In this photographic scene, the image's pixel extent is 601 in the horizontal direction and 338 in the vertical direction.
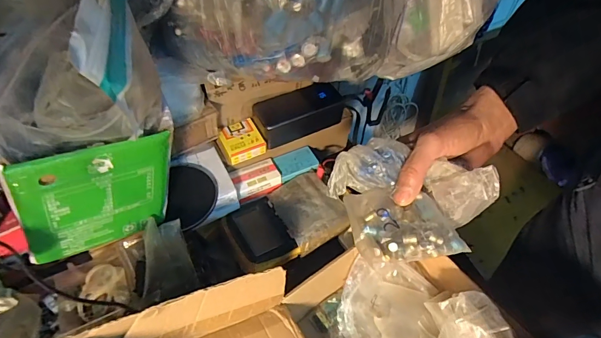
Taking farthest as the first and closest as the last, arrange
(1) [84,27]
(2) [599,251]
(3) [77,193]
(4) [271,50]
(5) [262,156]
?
(5) [262,156] > (2) [599,251] > (4) [271,50] > (3) [77,193] > (1) [84,27]

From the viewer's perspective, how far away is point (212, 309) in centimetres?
32.7

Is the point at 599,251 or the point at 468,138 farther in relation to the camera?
the point at 599,251

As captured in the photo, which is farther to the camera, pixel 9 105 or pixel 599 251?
pixel 599 251

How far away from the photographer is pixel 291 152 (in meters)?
0.560

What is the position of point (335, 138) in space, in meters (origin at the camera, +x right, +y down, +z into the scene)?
(0.057, -0.051, 0.602)

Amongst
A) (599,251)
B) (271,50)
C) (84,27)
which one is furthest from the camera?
(599,251)

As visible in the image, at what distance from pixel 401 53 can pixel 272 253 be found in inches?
11.85

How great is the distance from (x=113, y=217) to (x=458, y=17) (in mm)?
431

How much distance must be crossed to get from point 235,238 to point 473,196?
11.67 inches

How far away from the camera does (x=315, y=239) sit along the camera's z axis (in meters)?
0.492

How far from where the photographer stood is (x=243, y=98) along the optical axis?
508 millimetres

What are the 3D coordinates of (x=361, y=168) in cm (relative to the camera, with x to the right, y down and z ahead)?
(5.9, -0.1, 35.4)

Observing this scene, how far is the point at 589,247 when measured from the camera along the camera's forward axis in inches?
17.06

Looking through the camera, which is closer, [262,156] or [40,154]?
[40,154]

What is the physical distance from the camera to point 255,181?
517 millimetres

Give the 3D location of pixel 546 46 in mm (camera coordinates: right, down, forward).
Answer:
(239, -119, 347)

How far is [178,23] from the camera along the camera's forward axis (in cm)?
37.8

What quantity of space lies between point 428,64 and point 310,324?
0.355 meters

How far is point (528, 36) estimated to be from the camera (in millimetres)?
362

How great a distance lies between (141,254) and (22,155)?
17.0cm

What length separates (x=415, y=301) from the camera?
0.446 m

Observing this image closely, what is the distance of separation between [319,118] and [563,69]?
0.296 meters
